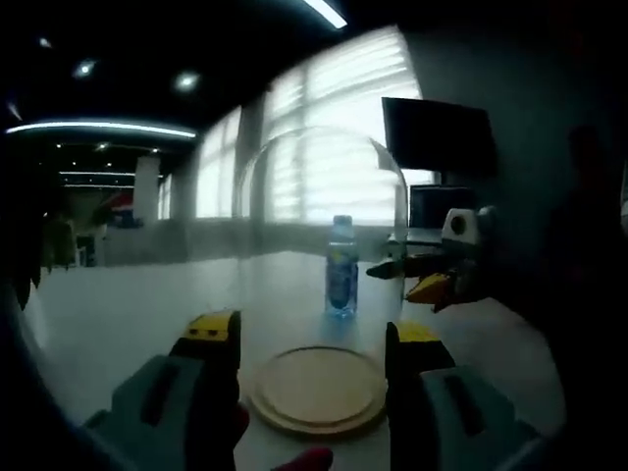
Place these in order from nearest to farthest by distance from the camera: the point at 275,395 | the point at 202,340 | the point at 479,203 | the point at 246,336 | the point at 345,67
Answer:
the point at 202,340
the point at 275,395
the point at 246,336
the point at 479,203
the point at 345,67

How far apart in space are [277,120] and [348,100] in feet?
2.97

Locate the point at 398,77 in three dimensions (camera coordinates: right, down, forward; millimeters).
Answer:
(628, -1205, 1221)

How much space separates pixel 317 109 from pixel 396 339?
6.630ft

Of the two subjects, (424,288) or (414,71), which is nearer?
(424,288)

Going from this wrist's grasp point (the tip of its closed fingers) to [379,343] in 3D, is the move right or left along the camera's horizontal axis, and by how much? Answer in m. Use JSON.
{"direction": "right", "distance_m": 0.105}

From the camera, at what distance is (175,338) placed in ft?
0.87

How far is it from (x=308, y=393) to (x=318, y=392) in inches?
0.45

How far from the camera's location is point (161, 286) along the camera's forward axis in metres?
0.52

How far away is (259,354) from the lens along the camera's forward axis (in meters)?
0.27

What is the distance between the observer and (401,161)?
33.23 inches

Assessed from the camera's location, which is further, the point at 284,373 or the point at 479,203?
the point at 479,203

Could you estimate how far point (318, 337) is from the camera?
339 millimetres

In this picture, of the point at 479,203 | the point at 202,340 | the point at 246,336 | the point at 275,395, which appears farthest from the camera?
the point at 479,203

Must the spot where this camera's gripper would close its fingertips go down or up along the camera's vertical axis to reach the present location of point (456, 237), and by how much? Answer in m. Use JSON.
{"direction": "up", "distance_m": 0.039}

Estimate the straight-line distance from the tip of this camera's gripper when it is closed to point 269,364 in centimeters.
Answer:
17.3

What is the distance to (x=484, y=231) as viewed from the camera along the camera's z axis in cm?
21.9

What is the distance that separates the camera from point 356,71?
144.7 cm

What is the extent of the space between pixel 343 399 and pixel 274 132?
2340 mm

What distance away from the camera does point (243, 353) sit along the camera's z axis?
267 mm

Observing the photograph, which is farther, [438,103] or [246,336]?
[438,103]

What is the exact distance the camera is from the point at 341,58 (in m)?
1.52

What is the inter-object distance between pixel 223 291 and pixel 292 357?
394 mm

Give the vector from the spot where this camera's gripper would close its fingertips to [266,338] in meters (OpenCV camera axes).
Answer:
(-0.092, 0.142, 0.202)

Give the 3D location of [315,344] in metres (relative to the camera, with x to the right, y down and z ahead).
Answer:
(-0.006, 0.194, 0.312)

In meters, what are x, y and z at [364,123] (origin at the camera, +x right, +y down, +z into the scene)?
(0.354, -0.834, 1.448)

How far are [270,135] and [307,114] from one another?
1.796 ft
